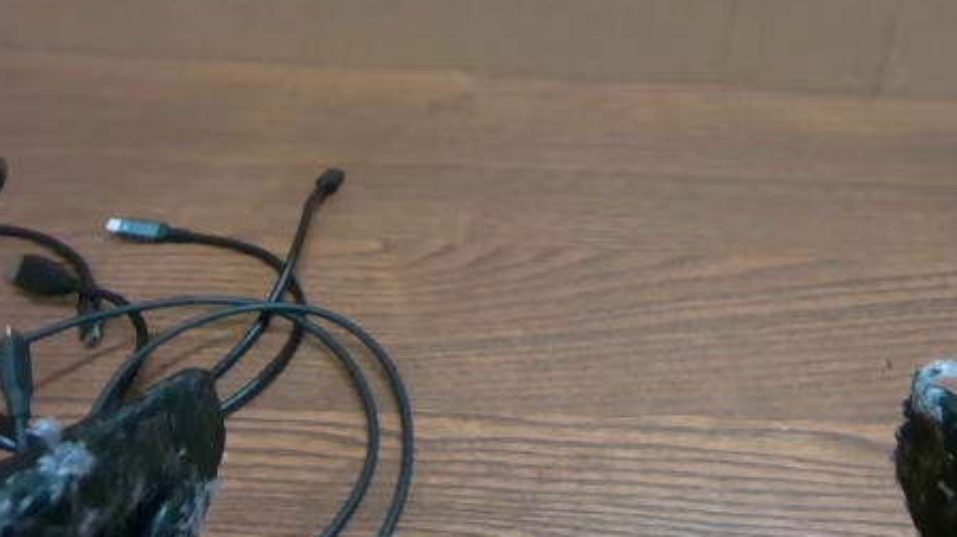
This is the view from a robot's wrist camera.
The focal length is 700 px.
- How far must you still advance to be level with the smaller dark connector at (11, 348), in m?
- Estimated 0.128m.
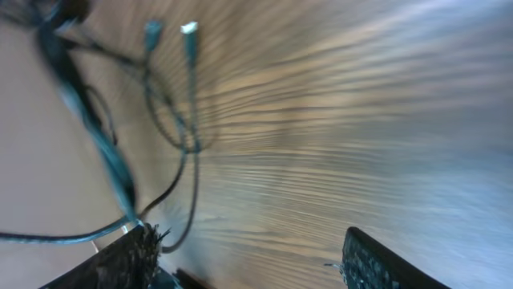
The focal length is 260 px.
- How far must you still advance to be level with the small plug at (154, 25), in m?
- Estimated 0.245m.
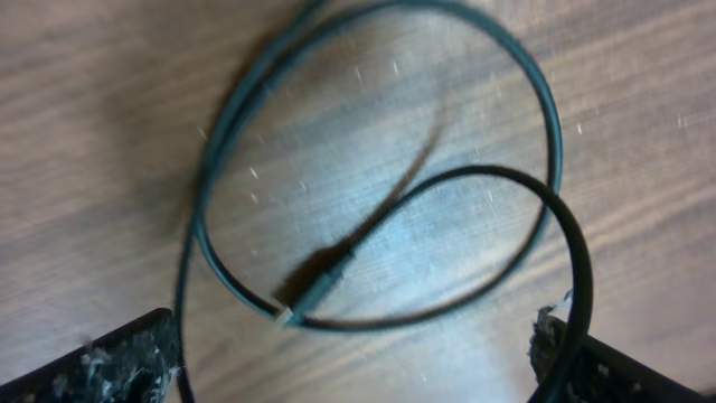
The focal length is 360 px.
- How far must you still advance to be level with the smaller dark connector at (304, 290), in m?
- Estimated 0.064m.
